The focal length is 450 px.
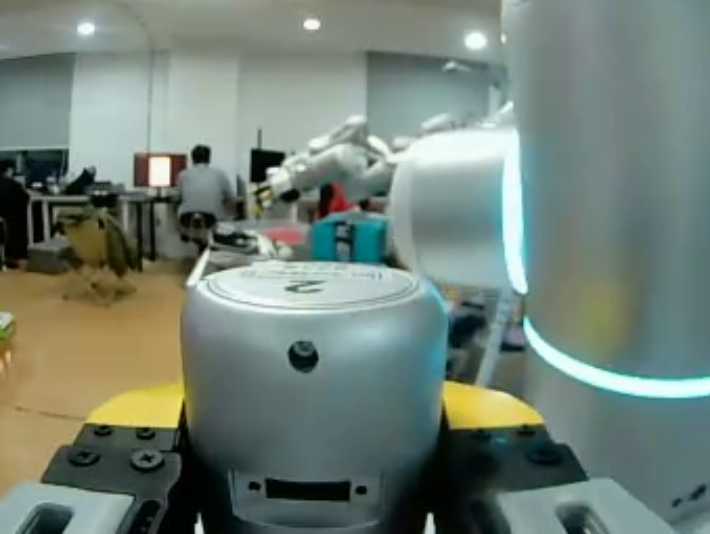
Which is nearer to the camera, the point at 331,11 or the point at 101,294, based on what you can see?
the point at 101,294

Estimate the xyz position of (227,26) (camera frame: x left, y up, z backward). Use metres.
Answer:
(1.252, 2.352, -3.779)

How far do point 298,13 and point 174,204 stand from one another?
2240 millimetres

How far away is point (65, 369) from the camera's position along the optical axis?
200.7 cm

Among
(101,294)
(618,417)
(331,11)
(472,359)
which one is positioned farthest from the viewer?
(331,11)

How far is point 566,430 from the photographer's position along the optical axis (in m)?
0.115

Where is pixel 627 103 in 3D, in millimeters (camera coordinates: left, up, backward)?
(-59, 32, -78)

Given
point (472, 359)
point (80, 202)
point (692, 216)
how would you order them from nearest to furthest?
point (692, 216)
point (472, 359)
point (80, 202)

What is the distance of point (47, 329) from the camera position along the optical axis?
2.432 metres

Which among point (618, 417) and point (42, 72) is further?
point (42, 72)

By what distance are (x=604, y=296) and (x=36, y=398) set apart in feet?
7.596

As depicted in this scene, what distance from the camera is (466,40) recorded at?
4.258 m

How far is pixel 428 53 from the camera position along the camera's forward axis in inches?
181.15

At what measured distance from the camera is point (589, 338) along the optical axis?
4.00 inches

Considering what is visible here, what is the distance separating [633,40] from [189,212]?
3911 mm

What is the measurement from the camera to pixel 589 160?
0.089 meters

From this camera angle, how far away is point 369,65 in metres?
4.525

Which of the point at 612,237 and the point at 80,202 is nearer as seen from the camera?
the point at 612,237

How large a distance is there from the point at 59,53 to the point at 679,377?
18.186ft

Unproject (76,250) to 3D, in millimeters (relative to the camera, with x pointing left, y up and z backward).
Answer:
(2220, 60, -3066)

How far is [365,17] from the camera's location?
369.8 cm

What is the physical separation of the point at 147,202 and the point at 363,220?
3.405 meters

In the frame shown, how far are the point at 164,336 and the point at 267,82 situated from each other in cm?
298.3
